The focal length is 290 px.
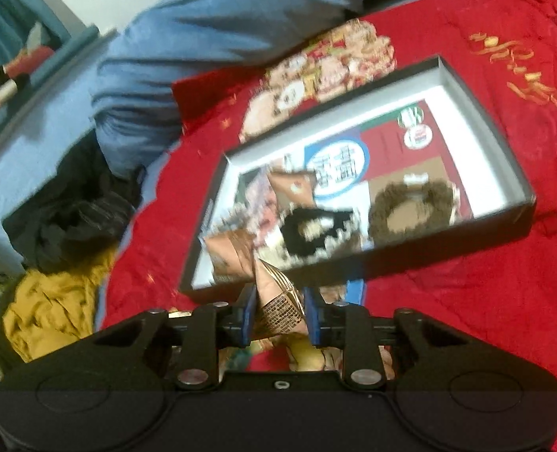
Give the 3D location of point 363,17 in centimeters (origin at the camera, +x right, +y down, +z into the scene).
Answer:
(18.5, -45.1, 50.1)

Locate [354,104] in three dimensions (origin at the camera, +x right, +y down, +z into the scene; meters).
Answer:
(0.090, -0.144, 0.319)

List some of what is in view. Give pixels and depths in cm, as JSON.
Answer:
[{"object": "box", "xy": [401, 263], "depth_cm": 19.4}]

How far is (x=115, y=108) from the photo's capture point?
1.985ft

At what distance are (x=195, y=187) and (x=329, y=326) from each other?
16.74 inches

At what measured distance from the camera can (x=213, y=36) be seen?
528 millimetres

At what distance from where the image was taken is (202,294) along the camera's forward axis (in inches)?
11.19

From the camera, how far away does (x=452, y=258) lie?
0.596 feet

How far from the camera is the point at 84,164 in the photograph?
683 millimetres

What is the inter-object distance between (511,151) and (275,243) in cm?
21.2

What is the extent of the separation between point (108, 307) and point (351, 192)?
41.8 cm

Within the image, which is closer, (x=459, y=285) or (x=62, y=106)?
(x=459, y=285)

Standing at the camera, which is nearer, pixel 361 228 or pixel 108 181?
pixel 361 228

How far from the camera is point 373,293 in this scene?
212 mm

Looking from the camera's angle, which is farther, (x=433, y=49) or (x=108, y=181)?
(x=108, y=181)

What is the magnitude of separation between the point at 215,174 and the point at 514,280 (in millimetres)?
363

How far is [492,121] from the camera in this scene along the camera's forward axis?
172 millimetres

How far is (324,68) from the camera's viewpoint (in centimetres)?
45.7
